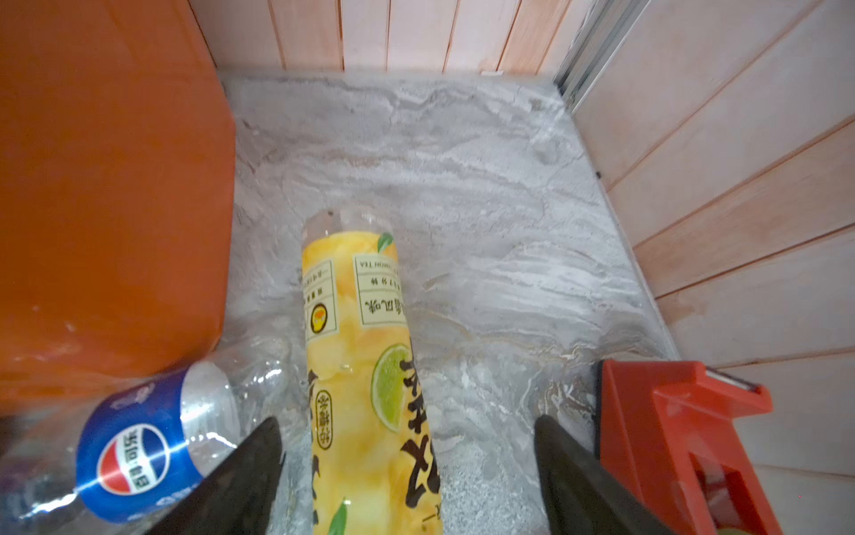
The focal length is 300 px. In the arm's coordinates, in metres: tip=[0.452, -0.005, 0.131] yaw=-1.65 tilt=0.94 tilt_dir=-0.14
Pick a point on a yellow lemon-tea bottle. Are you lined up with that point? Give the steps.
Yellow lemon-tea bottle: at (356, 352)
Going straight down, the gripper lands at: (392, 430)
Gap right in the image ≈ -0.019 m
Gap up in the image ≈ 0.034 m
Image right, in the arm's axes = (cos(yaw), sin(yaw)) = (cos(-1.65), sin(-1.65)) = (-0.079, -0.997)
Image up, in the arm's axes = (-sin(yaw), cos(yaw)) = (0.997, -0.079)
Move = gap right · image right + gap up · image up = -0.019 · (-0.079, -0.997) + 0.034 · (0.997, -0.079) = (0.035, 0.016) m
New position = tip + move = (0.452, -0.005) + (0.035, 0.016) = (0.487, 0.011) m
Length of the move = √(0.035² + 0.016²) = 0.038 m
Lined up (within 0.02 m)? 0.038 ≥ 0.02, so no
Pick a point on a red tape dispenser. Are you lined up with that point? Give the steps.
Red tape dispenser: at (670, 440)
Going straight down, the gripper lands at: (392, 430)
Gap right in the image ≈ 0.151 m
Gap up in the image ≈ -0.006 m
Image right, in the arm's axes = (cos(yaw), sin(yaw)) = (cos(-1.65), sin(-1.65)) = (-0.079, -0.997)
Image up, in the arm's axes = (-sin(yaw), cos(yaw)) = (0.997, -0.079)
Move = gap right · image right + gap up · image up = 0.151 · (-0.079, -0.997) + (-0.006) · (0.997, -0.079) = (-0.018, -0.150) m
New position = tip + move = (0.452, -0.005) + (-0.018, -0.150) = (0.434, -0.155) m
Length of the move = √((-0.018)² + (-0.150)²) = 0.151 m
Lined up (within 0.02 m)? 0.151 ≥ 0.02, so no
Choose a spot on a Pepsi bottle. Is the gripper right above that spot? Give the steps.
Pepsi bottle: at (138, 458)
Going straight down, the gripper lands at: (392, 430)
Gap right in the image ≈ -0.108 m
Gap up in the image ≈ -0.010 m
Image right, in the arm's axes = (cos(yaw), sin(yaw)) = (cos(-1.65), sin(-1.65)) = (-0.079, -0.997)
Image up, in the arm's axes = (-sin(yaw), cos(yaw)) = (0.997, -0.079)
Move = gap right · image right + gap up · image up = -0.108 · (-0.079, -0.997) + (-0.010) · (0.997, -0.079) = (-0.001, 0.108) m
New position = tip + move = (0.452, -0.005) + (-0.001, 0.108) = (0.451, 0.103) m
Length of the move = √((-0.001)² + 0.108²) = 0.108 m
Lined up (within 0.02 m)? 0.108 ≥ 0.02, so no
